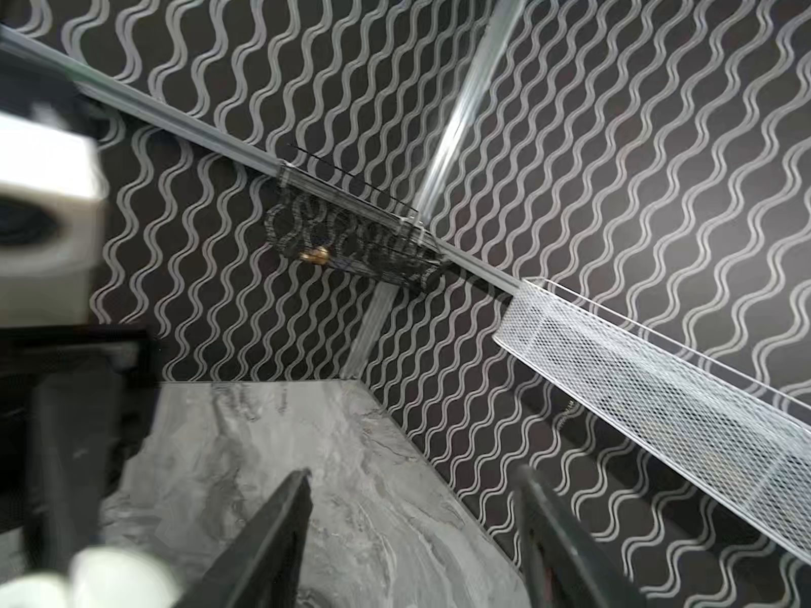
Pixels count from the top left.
<question>Sideways distance, fingertips to the white basket near (681, 421)? (Unit: centimeters) A rough figure will do.</question>
<answer>Right 31 centimetres.</answer>
<question>Still short of the white basket near (681, 421) after the jaws advance 10 centimetres straight ahead?</question>
<answer>Yes.</answer>
